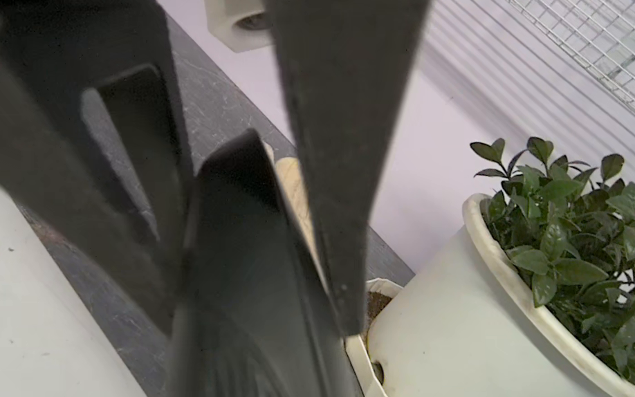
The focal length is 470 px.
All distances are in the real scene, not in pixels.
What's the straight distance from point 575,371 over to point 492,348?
4.4 centimeters
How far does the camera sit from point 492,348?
30.5 centimeters
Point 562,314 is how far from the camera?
29.3 centimeters
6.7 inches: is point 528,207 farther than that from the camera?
yes
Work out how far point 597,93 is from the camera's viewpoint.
48.4 centimeters
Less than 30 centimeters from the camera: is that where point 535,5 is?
no
